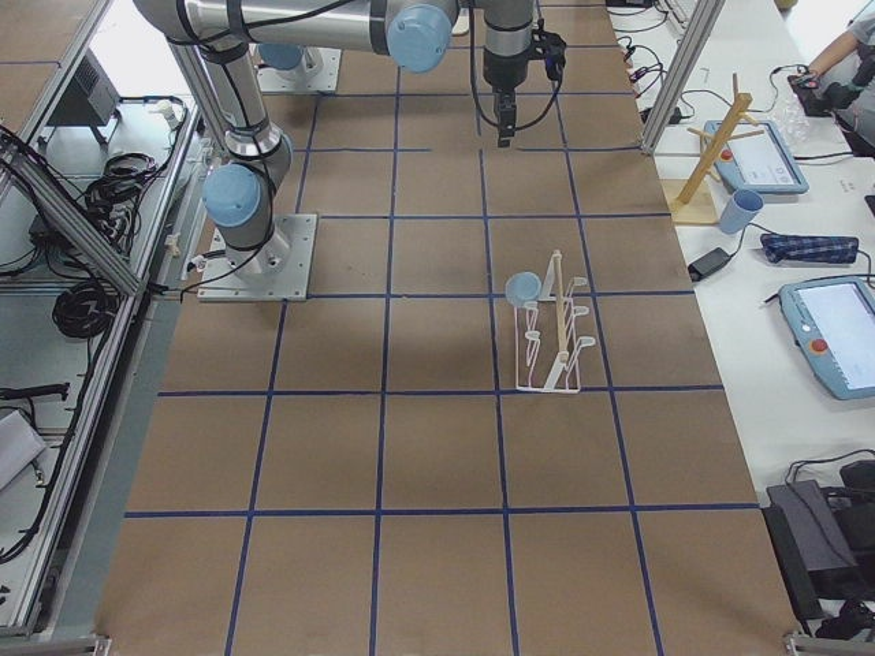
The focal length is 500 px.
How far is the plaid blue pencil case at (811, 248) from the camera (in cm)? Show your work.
True size: about 24.0 cm
Edge pixels: (763, 248), (859, 248)
Size in the image = 859 - 763 = 96 px
Depth = focal length * true size / size in the image = 500 * 24.0 / 96 = 125.0 cm
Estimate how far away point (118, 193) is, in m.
2.18
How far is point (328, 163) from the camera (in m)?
1.39
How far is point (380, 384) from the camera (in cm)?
106.9
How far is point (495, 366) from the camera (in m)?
1.09
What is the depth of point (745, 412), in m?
1.12
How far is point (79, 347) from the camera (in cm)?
185.3
